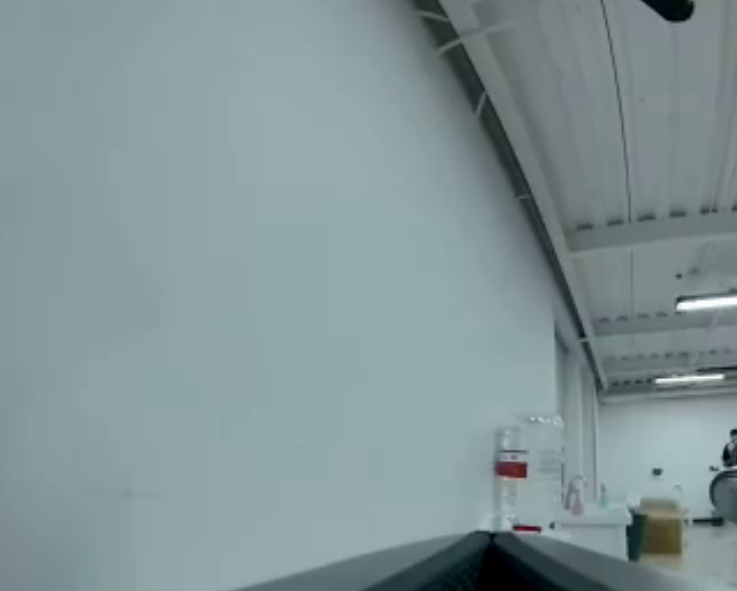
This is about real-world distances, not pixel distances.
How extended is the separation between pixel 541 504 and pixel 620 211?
2216 mm

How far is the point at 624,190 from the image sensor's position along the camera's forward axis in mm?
1976

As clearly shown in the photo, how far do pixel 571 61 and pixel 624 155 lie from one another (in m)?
0.735

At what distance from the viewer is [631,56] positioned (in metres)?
1.266

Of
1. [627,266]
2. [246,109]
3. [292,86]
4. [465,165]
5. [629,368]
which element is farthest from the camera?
[629,368]

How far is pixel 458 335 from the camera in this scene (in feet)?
3.668

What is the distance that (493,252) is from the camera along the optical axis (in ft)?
5.070

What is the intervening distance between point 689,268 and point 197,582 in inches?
149.90

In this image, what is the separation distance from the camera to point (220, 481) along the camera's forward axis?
456 millimetres

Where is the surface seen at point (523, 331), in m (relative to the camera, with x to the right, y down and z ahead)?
(0.824, 0.177, 1.751)

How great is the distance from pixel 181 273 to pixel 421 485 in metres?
0.710

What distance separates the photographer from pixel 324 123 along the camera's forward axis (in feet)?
2.546

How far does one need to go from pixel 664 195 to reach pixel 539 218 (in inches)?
36.38

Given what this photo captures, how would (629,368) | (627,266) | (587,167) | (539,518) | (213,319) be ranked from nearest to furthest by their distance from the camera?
(213,319)
(539,518)
(587,167)
(627,266)
(629,368)

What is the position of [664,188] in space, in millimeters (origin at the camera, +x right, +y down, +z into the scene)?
(1913, -849, 1825)

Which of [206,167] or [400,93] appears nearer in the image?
[206,167]

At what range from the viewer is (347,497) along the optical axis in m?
0.619

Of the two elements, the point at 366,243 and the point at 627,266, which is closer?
the point at 366,243

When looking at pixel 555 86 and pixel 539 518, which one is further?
pixel 555 86

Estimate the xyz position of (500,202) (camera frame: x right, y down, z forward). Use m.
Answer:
(0.669, -0.519, 1.775)

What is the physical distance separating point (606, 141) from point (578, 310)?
191.8cm

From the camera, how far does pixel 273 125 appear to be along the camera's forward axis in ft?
2.170

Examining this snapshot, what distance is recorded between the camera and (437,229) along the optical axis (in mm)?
1130
